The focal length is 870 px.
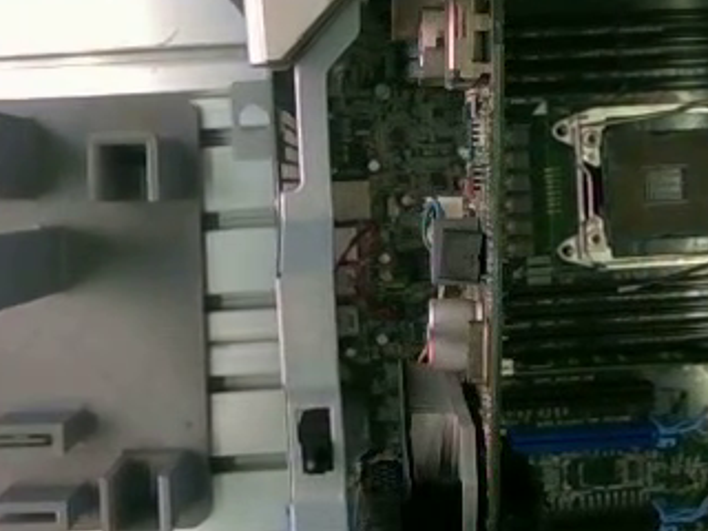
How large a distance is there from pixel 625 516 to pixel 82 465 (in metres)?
0.259

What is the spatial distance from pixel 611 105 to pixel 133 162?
21.8 centimetres

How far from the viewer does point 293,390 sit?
25.8 cm

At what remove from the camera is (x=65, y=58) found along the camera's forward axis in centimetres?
42.0

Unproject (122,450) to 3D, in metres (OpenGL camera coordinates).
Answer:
(-0.110, -0.088, -0.428)

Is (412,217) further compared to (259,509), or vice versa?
(259,509)

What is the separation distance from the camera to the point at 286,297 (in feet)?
0.835

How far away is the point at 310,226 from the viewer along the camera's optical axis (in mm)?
266

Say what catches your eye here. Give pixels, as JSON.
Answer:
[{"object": "gpu", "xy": [459, 348]}]

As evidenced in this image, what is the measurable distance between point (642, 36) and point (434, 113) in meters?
0.102

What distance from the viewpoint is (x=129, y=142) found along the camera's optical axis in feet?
1.239

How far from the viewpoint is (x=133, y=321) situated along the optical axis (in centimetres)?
42.3

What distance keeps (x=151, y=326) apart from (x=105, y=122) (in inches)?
3.89

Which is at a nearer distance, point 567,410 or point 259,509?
point 567,410

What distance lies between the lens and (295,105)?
26.6 centimetres

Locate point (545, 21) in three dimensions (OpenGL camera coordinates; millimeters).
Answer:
(87, 112, -389)

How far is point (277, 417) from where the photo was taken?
0.431 m
